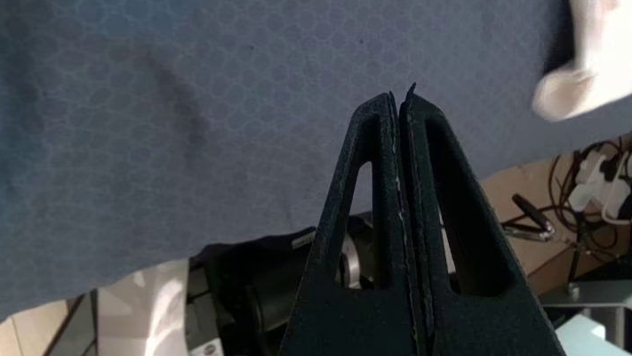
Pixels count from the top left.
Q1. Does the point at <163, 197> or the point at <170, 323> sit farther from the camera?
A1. point at <170, 323>

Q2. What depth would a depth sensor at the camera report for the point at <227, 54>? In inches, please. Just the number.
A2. 7.3

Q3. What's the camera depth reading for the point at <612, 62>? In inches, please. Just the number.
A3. 10.8

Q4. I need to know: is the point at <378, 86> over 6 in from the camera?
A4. yes

